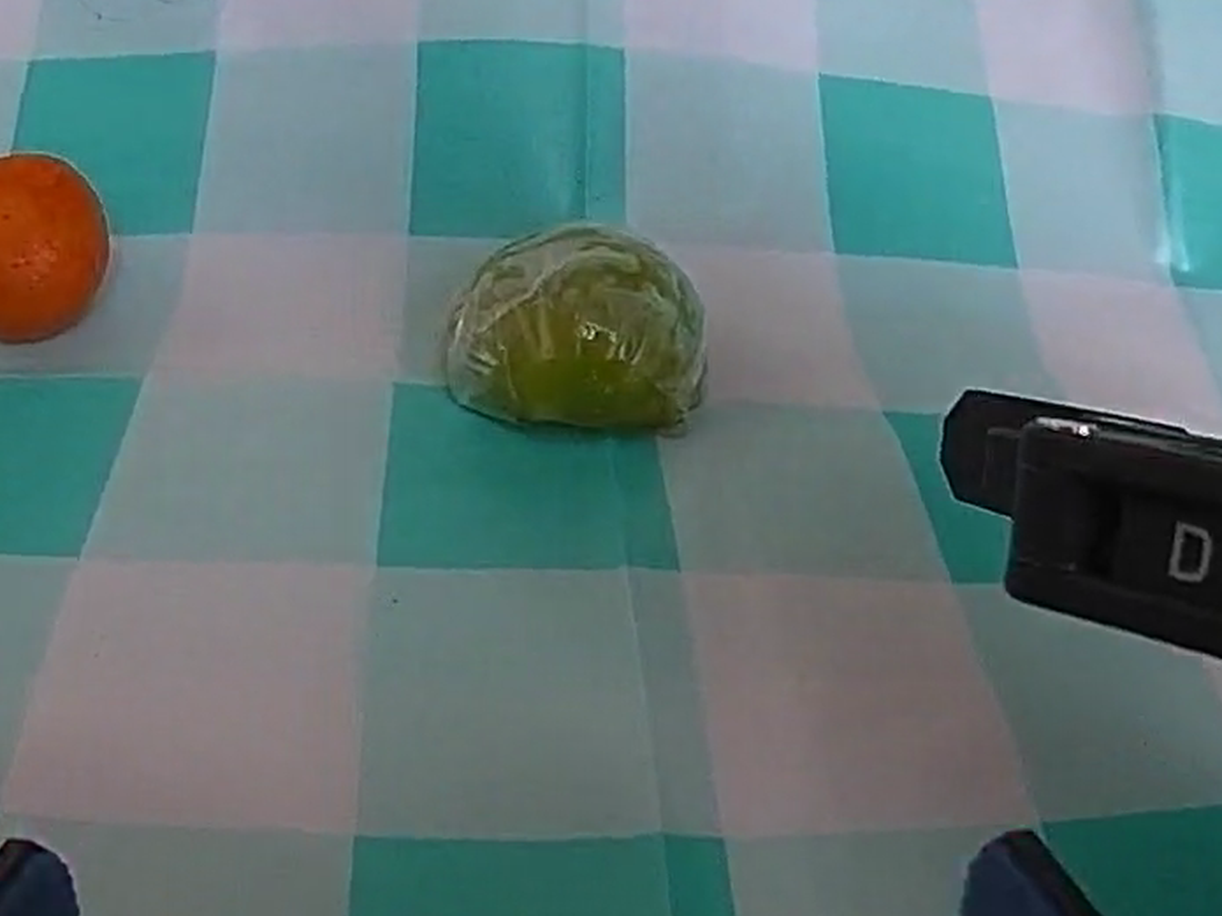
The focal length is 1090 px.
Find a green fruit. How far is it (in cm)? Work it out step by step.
Pixel: (581, 322)
Edge pixels: (450, 315), (704, 336)
Apparent size = √((704 - 450)² + (336 - 315)²) = 255 px
Real size ≈ 5.4 cm
Distance = focal length × real size / apparent size = 1090 × 5.4 / 255 = 23.1 cm
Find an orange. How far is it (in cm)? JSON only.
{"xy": [23, 227], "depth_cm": 22.1}
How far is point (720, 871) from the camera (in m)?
0.16
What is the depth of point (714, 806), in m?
0.17
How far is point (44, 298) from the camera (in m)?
0.23
